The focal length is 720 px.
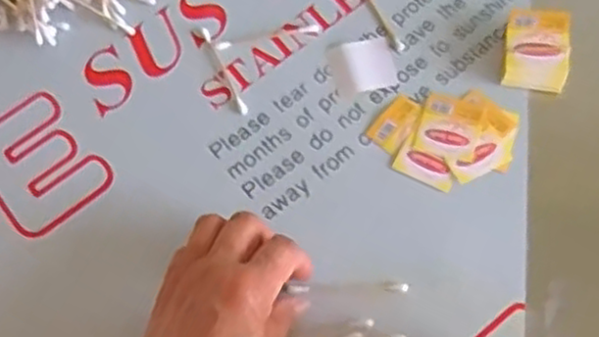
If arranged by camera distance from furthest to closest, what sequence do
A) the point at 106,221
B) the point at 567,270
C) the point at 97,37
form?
the point at 97,37
the point at 106,221
the point at 567,270

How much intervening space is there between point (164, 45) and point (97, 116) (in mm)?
69

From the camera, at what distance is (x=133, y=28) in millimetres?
528

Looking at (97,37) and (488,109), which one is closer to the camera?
(488,109)

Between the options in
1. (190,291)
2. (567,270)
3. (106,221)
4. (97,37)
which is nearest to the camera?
(190,291)

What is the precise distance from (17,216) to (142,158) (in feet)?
0.286

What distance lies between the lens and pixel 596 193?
444mm

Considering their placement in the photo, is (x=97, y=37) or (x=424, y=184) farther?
(x=97, y=37)

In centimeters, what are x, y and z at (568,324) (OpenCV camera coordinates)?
(16.0, 9.3, 41.9)

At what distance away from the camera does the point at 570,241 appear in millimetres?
438

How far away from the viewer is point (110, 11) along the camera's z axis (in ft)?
1.728

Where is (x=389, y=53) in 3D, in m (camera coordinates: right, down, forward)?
(0.062, -0.079, 0.499)

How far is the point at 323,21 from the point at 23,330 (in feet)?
0.929

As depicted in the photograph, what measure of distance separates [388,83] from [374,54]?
0.025 m

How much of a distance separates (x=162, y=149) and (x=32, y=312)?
0.130 m

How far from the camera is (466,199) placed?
0.455m

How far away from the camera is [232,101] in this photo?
497 mm

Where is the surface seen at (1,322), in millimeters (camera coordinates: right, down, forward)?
(-185, 96, 458)

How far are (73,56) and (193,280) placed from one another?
217 millimetres

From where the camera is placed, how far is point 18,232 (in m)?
0.473

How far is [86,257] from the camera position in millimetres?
468

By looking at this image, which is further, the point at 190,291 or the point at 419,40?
the point at 419,40

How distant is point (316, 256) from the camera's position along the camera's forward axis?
0.451 meters
